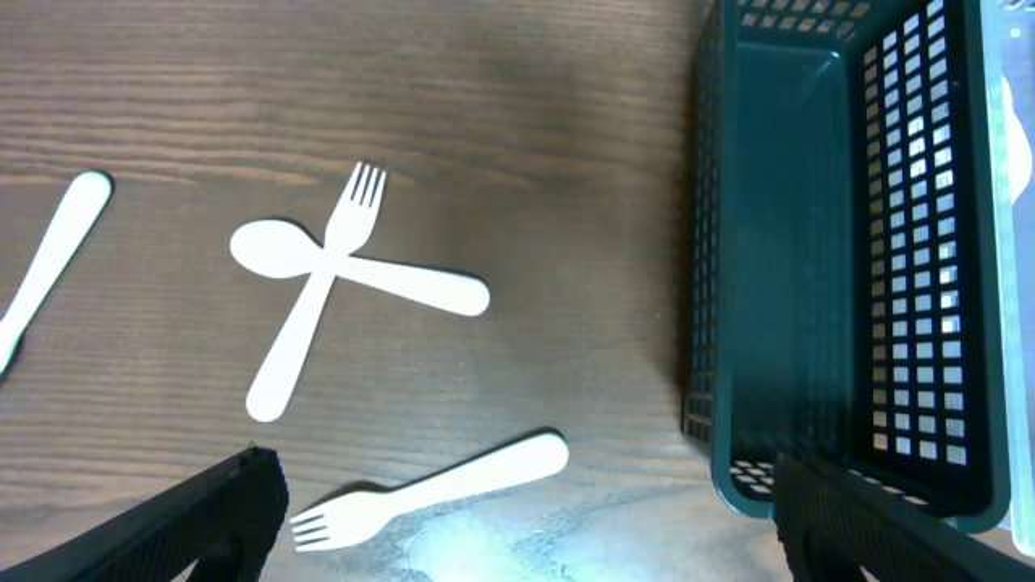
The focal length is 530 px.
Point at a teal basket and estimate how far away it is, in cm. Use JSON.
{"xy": [846, 354], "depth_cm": 31.5}
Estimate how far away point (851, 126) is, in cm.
33.7
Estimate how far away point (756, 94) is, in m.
0.342
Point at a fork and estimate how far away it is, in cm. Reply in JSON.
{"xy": [346, 519], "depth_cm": 29.3}
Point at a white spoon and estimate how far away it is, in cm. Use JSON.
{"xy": [275, 249], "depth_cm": 31.7}
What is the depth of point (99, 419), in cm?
29.9
